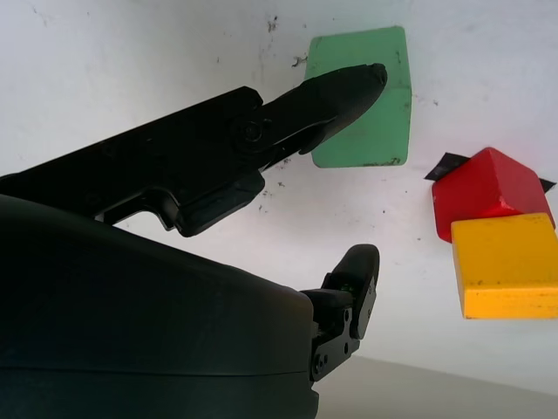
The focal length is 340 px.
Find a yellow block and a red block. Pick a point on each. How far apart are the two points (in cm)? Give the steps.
Yellow block: pixel (506, 255), depth ≈ 18.0 cm
Red block: pixel (493, 185), depth ≈ 19.7 cm
Offset across the image ≈ 3.8 cm
Depth offset = 19.7 - 18.0 = 1.7 cm
Straight-line distance = sqrt(offset across the image^2 + depth offset^2) = sqrt(3.8^2 + 1.7^2) = 4.2 cm
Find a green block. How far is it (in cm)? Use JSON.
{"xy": [377, 140], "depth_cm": 14.3}
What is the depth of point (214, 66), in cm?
19.5
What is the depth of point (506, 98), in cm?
18.6
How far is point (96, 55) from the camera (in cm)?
20.3
